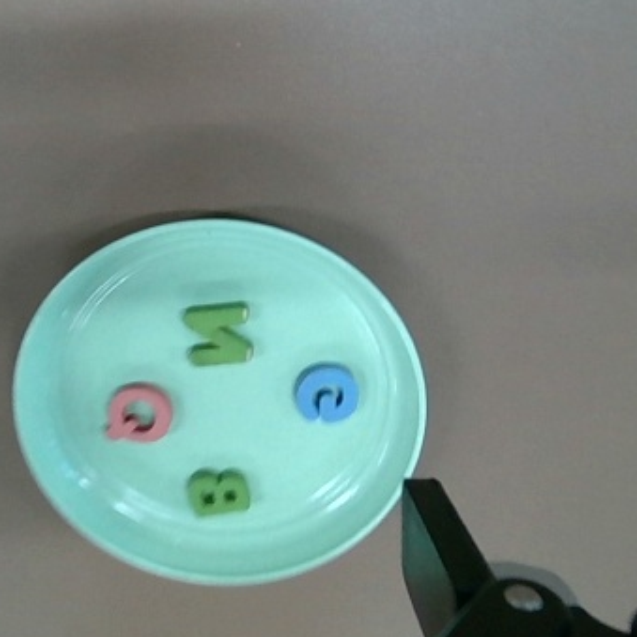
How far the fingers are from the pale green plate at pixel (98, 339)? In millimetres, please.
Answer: 208
